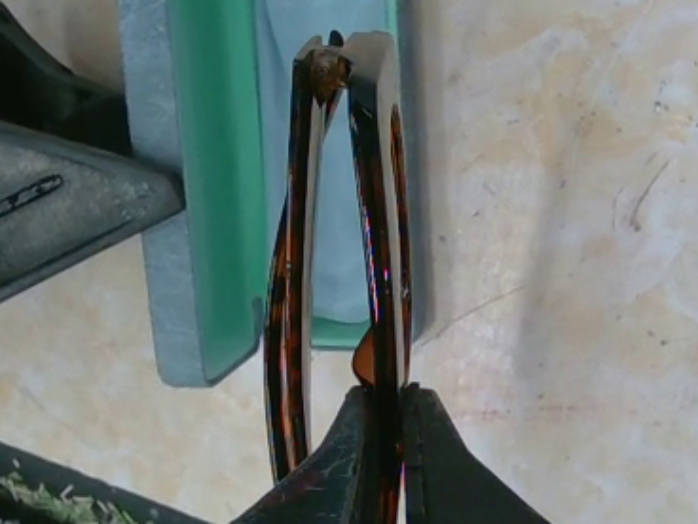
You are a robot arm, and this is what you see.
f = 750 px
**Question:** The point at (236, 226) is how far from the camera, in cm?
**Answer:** ~27.7 centimeters

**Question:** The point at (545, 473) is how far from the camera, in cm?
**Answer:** ~28.5 centimeters

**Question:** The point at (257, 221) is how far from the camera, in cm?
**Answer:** ~28.9 centimeters

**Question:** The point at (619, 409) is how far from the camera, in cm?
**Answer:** ~27.2 centimeters

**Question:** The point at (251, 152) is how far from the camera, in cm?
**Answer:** ~28.9 centimeters

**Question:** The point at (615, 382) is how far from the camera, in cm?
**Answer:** ~27.1 centimeters

